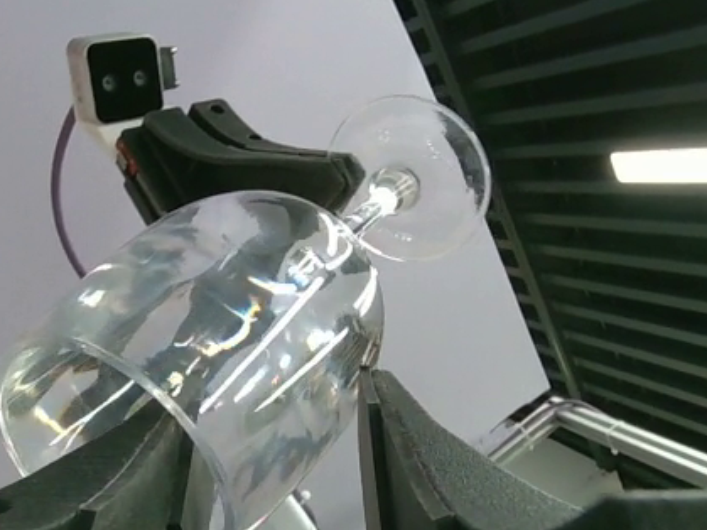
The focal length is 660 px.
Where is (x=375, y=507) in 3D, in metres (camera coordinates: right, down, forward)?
(0.004, 0.039, 0.106)

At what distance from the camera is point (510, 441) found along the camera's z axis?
3.438 feet

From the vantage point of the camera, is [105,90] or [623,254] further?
[623,254]

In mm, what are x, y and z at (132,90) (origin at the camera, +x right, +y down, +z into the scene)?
(-116, -92, 346)

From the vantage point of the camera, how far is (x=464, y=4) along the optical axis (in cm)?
258.5

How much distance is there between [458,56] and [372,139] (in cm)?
271.4

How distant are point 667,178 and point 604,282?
73.1 cm

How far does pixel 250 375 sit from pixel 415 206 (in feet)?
0.497

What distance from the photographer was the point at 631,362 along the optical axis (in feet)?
10.048

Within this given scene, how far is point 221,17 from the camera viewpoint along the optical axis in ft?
2.688

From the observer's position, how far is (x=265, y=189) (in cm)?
29.3

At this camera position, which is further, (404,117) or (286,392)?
(404,117)

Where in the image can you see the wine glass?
(215, 340)

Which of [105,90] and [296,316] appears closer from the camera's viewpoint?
[296,316]

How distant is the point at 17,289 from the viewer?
75.1 cm

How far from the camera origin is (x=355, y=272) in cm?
15.6

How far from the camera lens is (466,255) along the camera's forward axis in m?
0.995

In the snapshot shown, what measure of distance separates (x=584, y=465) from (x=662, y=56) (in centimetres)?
239.8
